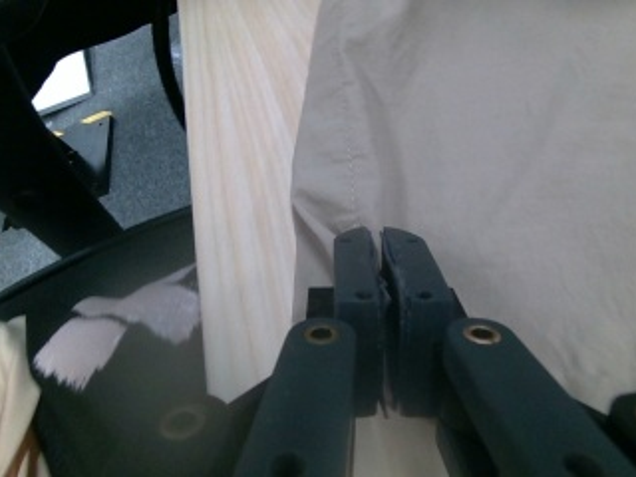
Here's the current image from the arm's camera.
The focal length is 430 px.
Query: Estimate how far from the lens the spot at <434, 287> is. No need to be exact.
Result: 80 mm
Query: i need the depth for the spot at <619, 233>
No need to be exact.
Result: 106 mm
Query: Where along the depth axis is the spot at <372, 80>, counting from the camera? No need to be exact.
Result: 167 mm
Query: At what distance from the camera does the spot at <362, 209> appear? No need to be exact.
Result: 131 mm
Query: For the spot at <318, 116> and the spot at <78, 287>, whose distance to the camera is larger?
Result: The spot at <78, 287>
